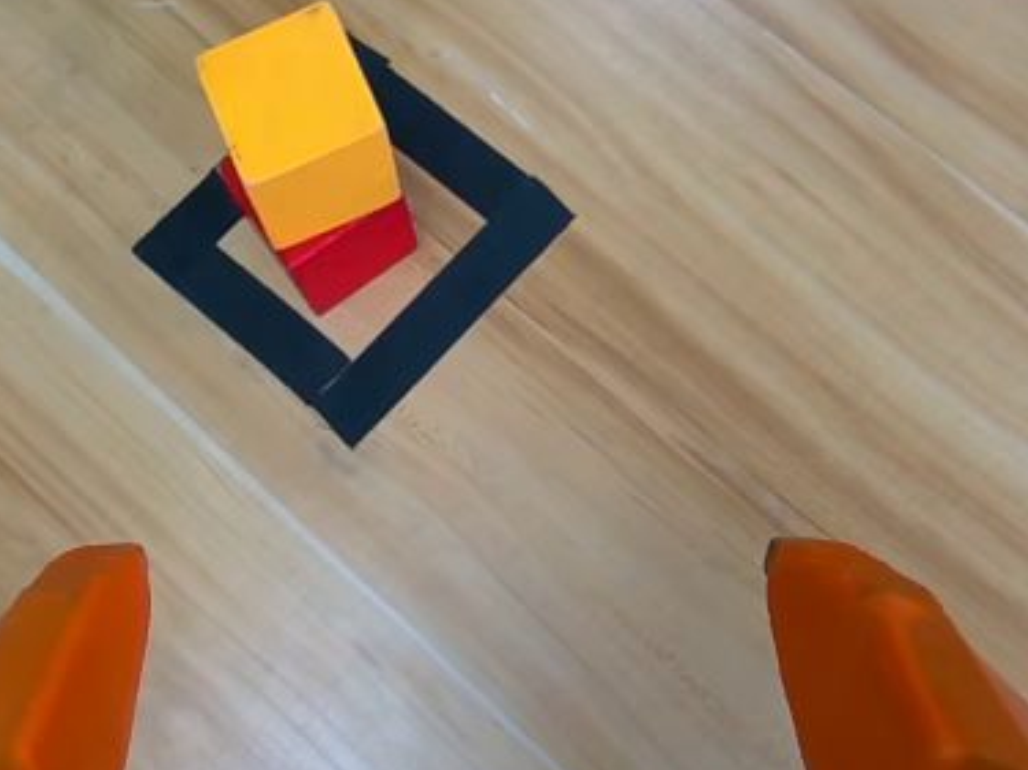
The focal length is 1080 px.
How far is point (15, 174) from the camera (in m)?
0.36
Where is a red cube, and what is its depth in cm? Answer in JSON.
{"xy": [341, 261], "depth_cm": 31.9}
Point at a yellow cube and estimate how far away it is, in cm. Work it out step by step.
Position in the image: (297, 113)
Endpoints: (259, 28), (344, 224)
Size in the image = sqrt((344 - 259)^2 + (224 - 28)^2) = 214 px
Actual size: about 5.4 cm
Distance = focal length * actual size / size in the image = 1080 * 5.4 / 214 = 27.3 cm
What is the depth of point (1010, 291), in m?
0.32
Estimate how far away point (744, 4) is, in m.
0.35
